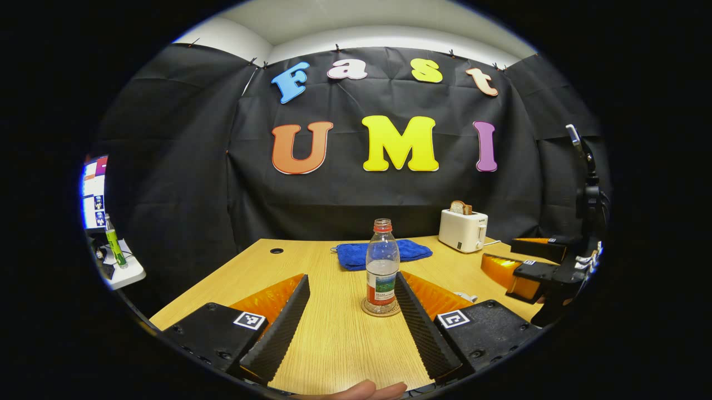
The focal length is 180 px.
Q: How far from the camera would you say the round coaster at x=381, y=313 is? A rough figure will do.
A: 26 centimetres
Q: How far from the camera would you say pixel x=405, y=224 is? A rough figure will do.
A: 71 centimetres
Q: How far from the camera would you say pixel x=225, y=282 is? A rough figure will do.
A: 31 centimetres
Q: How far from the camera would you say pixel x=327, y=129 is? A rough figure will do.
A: 69 centimetres
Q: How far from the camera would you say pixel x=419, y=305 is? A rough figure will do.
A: 9 centimetres
